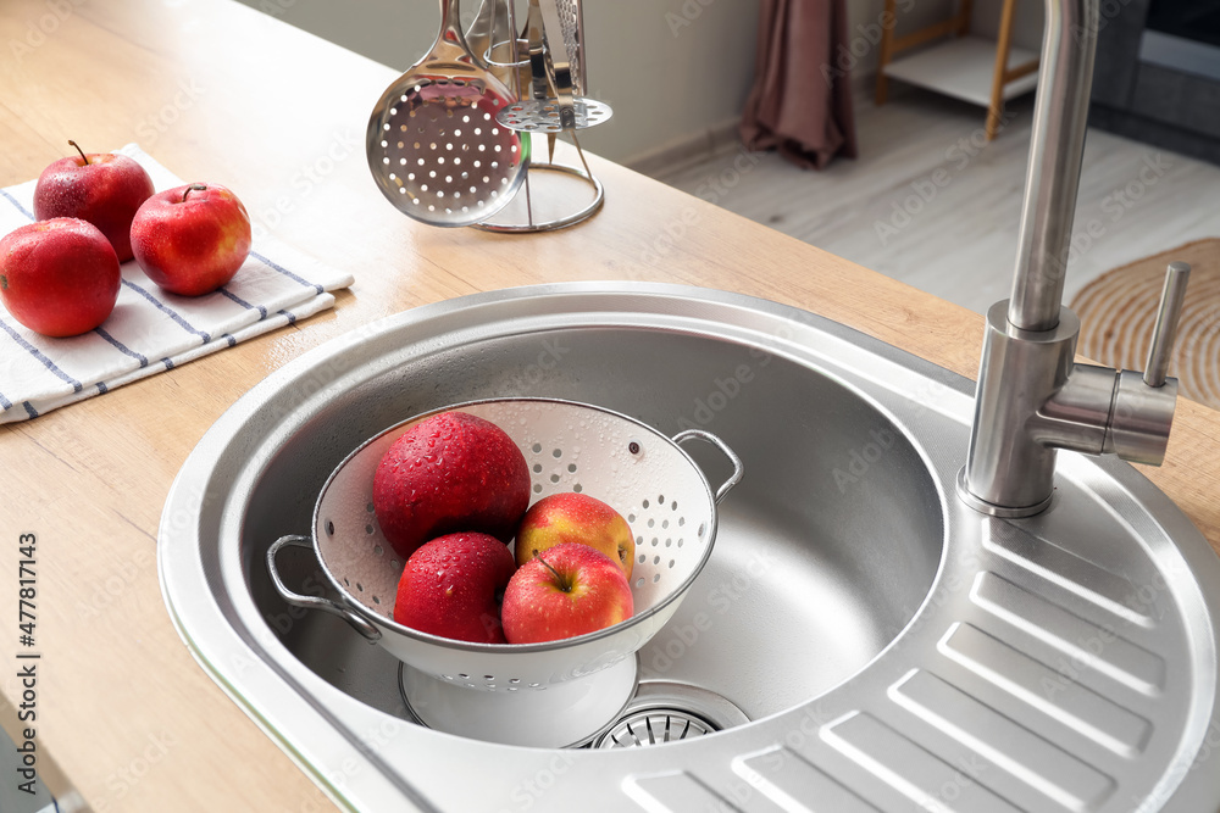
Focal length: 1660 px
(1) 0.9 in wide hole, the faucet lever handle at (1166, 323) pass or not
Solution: yes
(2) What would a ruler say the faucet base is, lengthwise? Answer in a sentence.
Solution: At full length, the faucet base measures close to 2 in.
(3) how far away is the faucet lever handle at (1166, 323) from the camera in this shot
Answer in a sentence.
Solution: The depth of the faucet lever handle at (1166, 323) is 32 in.
